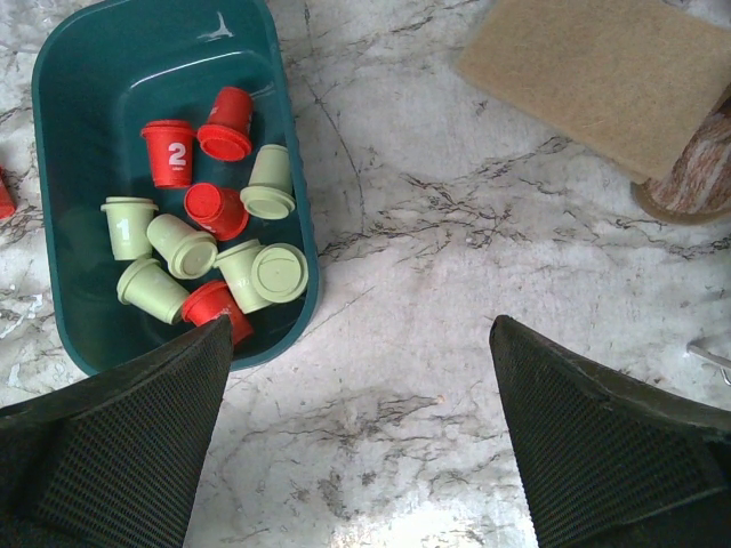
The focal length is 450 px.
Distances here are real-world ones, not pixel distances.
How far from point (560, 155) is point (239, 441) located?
0.295m

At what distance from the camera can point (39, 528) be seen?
66mm

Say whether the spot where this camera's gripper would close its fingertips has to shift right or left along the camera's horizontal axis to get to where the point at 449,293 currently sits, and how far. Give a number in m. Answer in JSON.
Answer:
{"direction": "right", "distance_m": 0.061}

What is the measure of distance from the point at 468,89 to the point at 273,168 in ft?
0.483

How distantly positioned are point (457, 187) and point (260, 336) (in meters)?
0.169

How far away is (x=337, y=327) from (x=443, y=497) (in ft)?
0.431

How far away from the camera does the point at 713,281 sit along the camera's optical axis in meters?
0.281

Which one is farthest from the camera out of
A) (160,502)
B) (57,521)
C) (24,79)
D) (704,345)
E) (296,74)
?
(24,79)

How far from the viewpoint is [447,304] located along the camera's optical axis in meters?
0.302

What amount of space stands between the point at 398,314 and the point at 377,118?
0.462 feet

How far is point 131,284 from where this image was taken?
0.298 m

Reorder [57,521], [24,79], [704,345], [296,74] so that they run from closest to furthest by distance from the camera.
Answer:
[57,521], [704,345], [296,74], [24,79]

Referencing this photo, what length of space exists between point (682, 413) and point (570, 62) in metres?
0.276

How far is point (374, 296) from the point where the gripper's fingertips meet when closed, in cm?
16.1

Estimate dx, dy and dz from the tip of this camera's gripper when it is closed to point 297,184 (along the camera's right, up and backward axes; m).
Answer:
(-0.034, 0.070, -0.105)

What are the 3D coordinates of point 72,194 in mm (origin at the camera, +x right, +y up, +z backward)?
(-195, 54, -293)

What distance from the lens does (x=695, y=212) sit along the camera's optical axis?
0.861 feet

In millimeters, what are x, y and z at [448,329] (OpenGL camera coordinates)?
(54, -35, -301)

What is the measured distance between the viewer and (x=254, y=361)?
9.73 inches

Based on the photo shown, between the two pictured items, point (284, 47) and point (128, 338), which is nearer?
point (128, 338)

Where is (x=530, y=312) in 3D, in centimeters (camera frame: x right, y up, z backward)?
(10.7, -2.3, -29.5)

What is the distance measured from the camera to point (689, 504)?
0.195ft

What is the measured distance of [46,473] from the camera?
64 mm

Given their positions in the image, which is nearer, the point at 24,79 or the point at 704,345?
the point at 704,345

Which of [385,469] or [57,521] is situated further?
[385,469]

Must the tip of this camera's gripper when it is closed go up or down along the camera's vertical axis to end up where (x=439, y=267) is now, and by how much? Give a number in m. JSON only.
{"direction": "up", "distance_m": 0.024}

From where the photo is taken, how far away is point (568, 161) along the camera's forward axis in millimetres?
300
